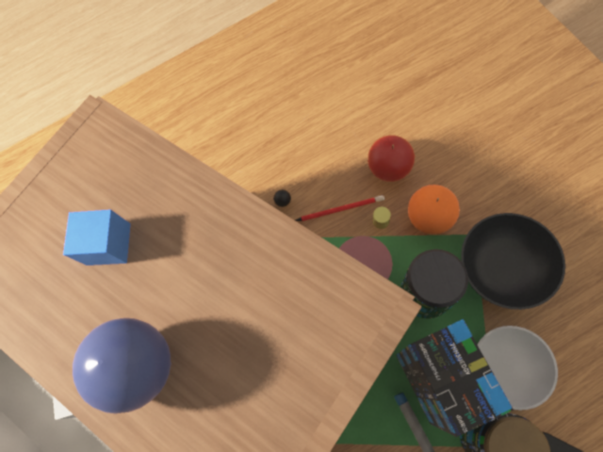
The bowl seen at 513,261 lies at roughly 27 inches from the camera.
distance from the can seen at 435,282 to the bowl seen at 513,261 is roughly 7 inches
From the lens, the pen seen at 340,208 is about 29 inches away.
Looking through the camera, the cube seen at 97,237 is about 15 inches away.
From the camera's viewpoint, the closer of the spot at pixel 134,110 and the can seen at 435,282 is the can seen at 435,282.
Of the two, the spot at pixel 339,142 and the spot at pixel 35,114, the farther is the spot at pixel 35,114.
